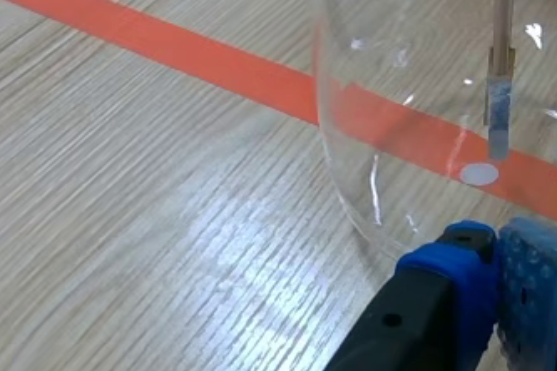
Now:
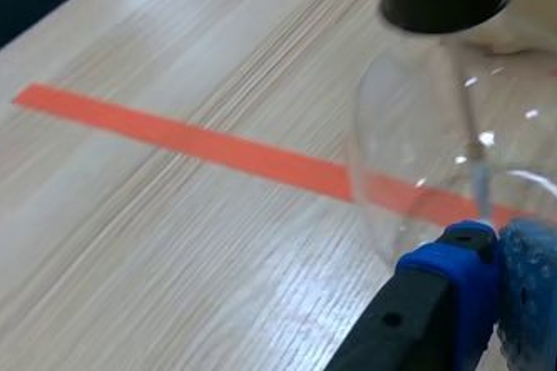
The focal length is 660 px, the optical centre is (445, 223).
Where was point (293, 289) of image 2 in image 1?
[213, 230]
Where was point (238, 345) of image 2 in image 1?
[126, 299]
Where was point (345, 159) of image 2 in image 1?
[304, 61]
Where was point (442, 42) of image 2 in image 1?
out of view
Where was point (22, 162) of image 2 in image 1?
out of view
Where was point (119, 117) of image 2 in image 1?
out of view
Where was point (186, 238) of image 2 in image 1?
[70, 142]
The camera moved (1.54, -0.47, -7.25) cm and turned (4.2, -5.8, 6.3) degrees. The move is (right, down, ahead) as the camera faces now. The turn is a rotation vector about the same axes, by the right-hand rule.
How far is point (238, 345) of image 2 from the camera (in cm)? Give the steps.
In image 1: (126, 299)
Lens distortion: small
Without the rotation = (126, 299) rotated by (-4.2, 5.8, -6.3) degrees = (214, 374)
Shift in y = 374 - 345 = 29 px
Pixels from centre = 374 - 223 = 151 px
Depth = (focal length · move down - pixels from centre · move ahead) / shift = (660 · (-0.47) - 151 · (-7.25)) / 29 = (-310.2 - (-1094.75)) / 29 = 784.55 / 29 = 27.1 cm
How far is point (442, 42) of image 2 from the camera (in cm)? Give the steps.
In image 1: out of view, so can't triangulate
Depth ≈ 18.7 cm
